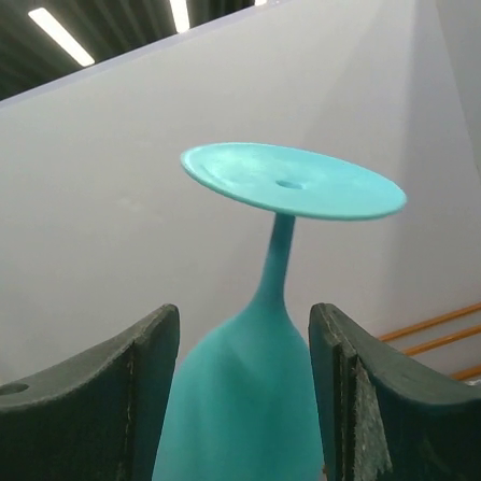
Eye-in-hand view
how far in front of the tool tip is the stem, along the approach
[cm] about 1.3 centimetres
lateral delta fingertips to the stem
[cm] right 0.9 centimetres
